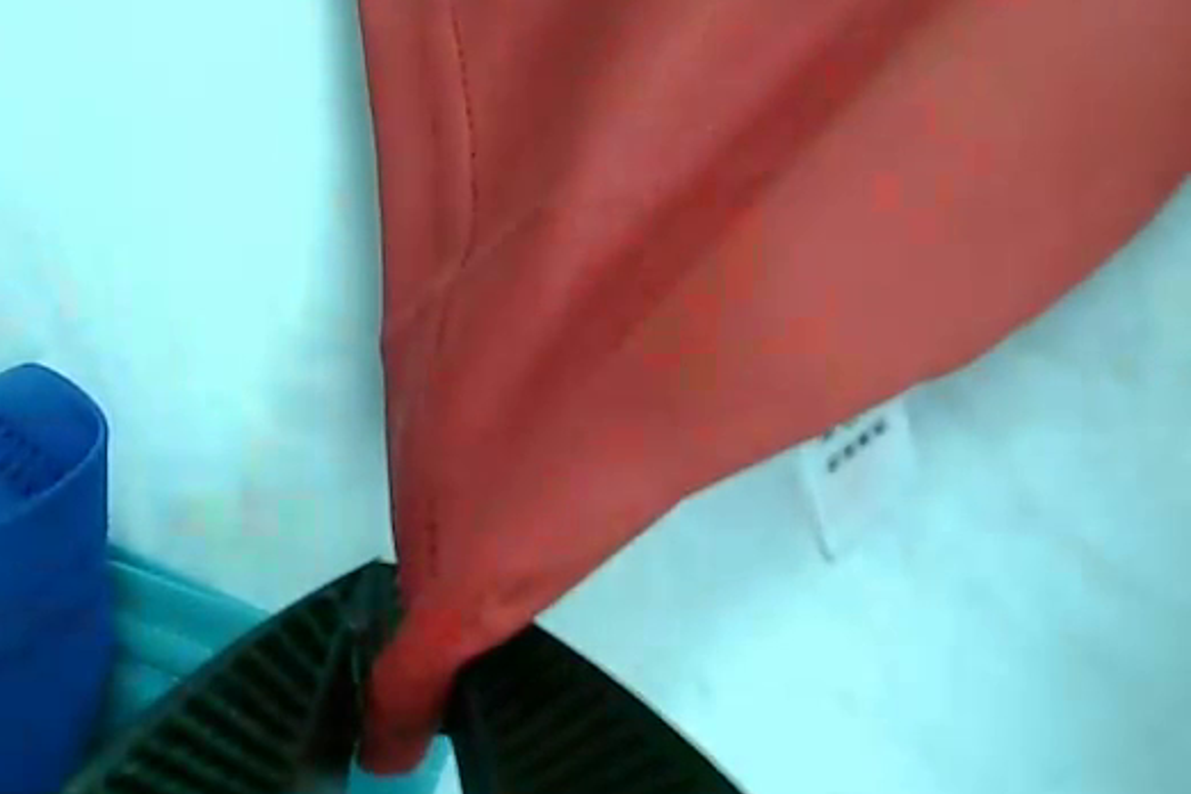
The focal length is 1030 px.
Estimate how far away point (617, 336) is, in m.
0.133
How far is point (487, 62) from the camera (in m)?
0.160
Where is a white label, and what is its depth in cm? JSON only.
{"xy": [859, 471], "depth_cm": 15.9}
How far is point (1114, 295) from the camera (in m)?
0.151
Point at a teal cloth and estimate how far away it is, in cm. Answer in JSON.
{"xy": [174, 621], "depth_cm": 18.2}
